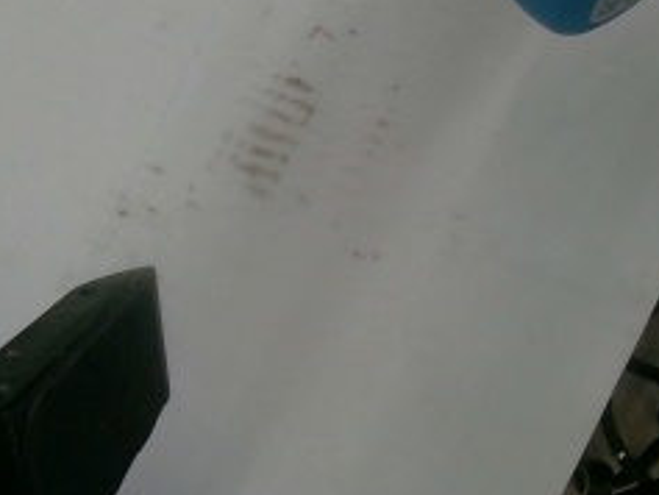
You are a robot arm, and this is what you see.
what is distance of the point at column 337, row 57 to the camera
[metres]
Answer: roughly 0.351 metres
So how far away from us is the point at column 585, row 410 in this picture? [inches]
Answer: roughly 13.0 inches
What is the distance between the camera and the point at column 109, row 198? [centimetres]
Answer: roughly 35.2 centimetres
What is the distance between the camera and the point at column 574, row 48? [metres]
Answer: roughly 0.346 metres
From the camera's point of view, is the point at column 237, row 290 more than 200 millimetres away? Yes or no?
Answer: yes
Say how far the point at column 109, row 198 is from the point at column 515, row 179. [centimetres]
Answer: roughly 23.3 centimetres
